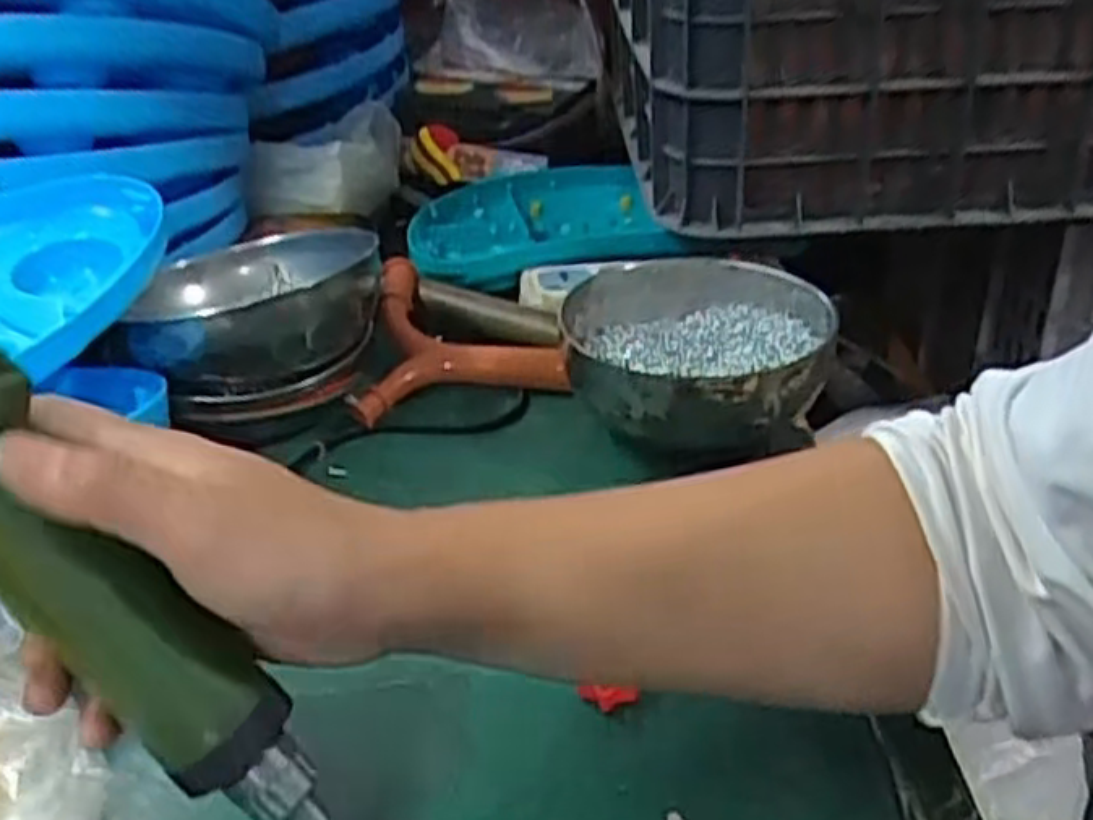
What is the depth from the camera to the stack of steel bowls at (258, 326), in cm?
60.9
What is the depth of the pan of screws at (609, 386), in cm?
60.7
